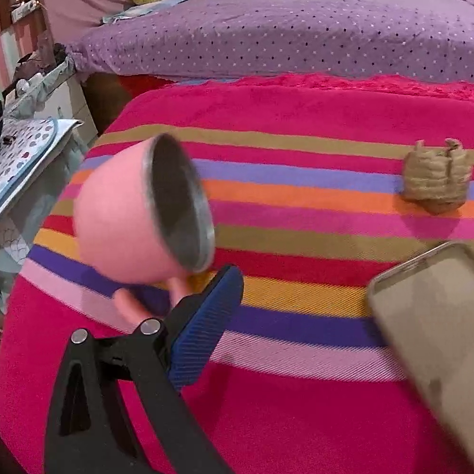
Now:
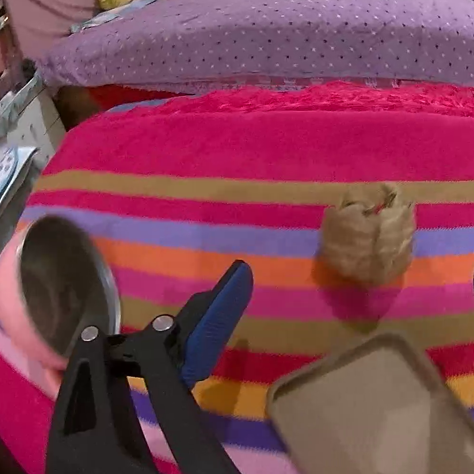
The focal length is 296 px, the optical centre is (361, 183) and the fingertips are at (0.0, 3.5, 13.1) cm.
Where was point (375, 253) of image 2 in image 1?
[449, 178]
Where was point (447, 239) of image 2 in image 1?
out of view
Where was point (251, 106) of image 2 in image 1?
[324, 87]
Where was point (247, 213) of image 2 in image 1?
[335, 161]
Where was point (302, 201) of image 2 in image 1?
[379, 155]
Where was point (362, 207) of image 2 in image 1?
[436, 151]
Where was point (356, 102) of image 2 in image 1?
[411, 90]
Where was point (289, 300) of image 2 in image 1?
[378, 222]
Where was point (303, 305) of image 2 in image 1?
[389, 227]
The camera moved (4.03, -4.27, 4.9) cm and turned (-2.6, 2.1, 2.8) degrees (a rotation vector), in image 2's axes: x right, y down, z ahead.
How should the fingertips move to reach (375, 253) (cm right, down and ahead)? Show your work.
In image 1: (449, 178)
Lens distortion: small
With the camera's turn undone = (449, 178) rotated by (2.6, -2.1, -2.8) degrees = (437, 161)
Shift in y = 161 - 253 = -92 px
Pixels from centre = 161 - 183 = -22 px
Depth = (focal length * move down - pixels from centre * move ahead) / shift = (296 * (-4.27) - (-22) * 4.9) / (-92) = (-1263.92 - (-107.8)) / (-92) = -1156.12 / (-92) = 12.6 cm
Right of the camera = (x - centre x) * depth / focal length = (375 - 361) * 12.6 / 296 = 0.6 cm
Down from the camera = (y - centre y) * depth / focal length = (253 - 183) * 12.6 / 296 = 3.0 cm
From the fingertips = (right, down, depth) - fingertips = (0.6, 3.0, 12.6) - (0.0, 3.5, 13.1) = (0.6, -0.5, -0.5) cm
If I closed now, would that point be between the fingertips? yes
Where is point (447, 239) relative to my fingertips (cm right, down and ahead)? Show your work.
In image 1: out of view, so can't triangulate
Depth: about 16.6 cm
Right of the camera: about 5.1 cm
Down from the camera: about 3.3 cm
From the fingertips = (right, down, depth) - fingertips = (5.1, 3.3, 16.6) - (0.0, 3.5, 13.1) = (5.1, -0.2, 3.5) cm
If I closed now, would that point be between the fingertips? no
